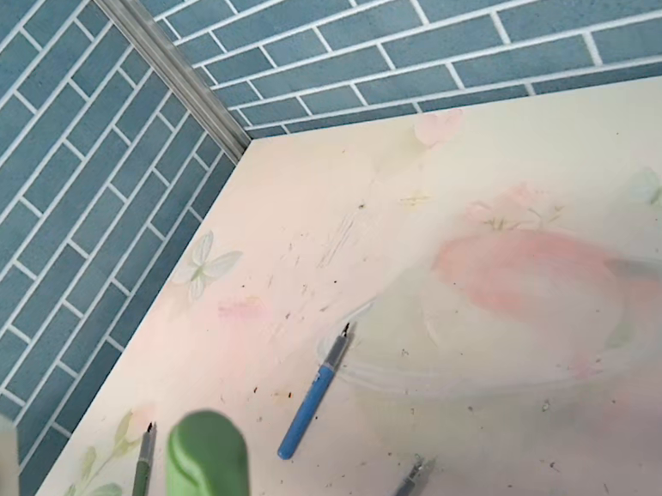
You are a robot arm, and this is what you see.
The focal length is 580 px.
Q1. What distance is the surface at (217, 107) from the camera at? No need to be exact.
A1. 85 cm

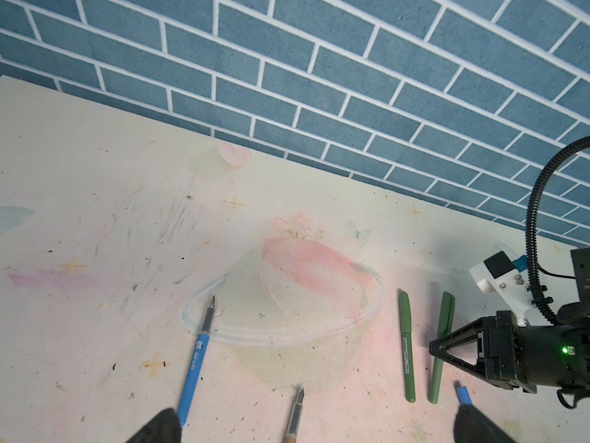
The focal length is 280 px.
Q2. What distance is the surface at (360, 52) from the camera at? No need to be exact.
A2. 39 cm

